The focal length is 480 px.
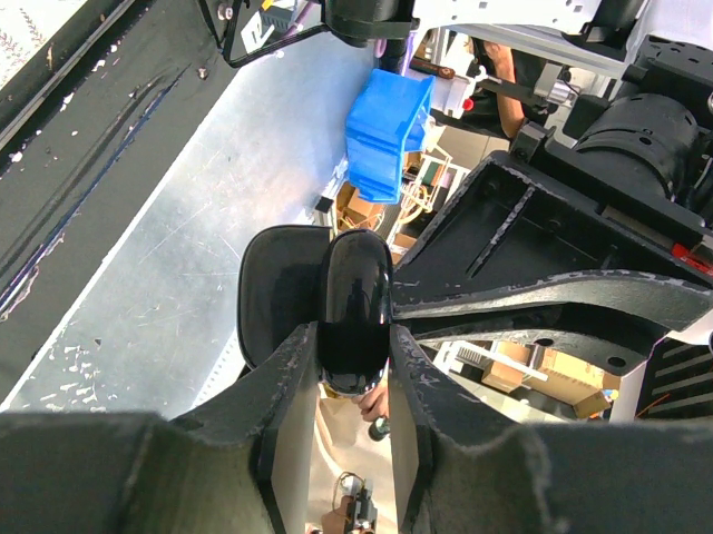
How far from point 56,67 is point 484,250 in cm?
28.7

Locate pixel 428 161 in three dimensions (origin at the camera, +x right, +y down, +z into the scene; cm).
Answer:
(64.7, -94.6, 432.0)

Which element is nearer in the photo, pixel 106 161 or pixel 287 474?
pixel 287 474

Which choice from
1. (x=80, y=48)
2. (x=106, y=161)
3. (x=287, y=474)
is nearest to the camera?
(x=287, y=474)

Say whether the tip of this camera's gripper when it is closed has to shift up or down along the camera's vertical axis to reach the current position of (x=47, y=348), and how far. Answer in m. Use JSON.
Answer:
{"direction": "down", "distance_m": 0.044}

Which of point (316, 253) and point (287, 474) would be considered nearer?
point (287, 474)

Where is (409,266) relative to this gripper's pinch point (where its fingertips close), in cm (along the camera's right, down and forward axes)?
(2.2, -2.1, 3.1)

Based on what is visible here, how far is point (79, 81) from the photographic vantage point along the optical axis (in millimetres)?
315

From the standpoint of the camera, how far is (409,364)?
4.32 inches

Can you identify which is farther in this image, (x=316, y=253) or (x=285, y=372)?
(x=316, y=253)

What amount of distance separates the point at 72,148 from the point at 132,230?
10.0 cm

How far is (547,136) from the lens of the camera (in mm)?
196

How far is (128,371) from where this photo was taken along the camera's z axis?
0.099 meters

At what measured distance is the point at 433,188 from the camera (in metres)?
4.342

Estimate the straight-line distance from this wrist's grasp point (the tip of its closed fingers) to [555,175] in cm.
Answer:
11.5

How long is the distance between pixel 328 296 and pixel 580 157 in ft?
0.422

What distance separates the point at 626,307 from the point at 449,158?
4.347 metres

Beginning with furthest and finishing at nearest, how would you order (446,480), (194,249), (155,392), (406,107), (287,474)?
1. (406,107)
2. (194,249)
3. (155,392)
4. (287,474)
5. (446,480)

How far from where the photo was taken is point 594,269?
18.8cm

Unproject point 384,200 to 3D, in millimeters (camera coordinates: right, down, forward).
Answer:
(59, -137, 999)

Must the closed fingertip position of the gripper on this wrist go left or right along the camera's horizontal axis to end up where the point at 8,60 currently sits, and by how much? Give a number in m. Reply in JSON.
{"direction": "left", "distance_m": 0.193}

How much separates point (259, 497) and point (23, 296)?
0.345 metres

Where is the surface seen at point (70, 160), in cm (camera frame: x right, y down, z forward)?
(-19.7, -7.4, 33.0)

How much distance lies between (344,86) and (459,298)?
67.6 cm

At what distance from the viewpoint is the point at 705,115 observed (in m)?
0.263

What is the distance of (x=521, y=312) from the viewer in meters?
0.199

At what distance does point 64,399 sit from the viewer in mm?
84
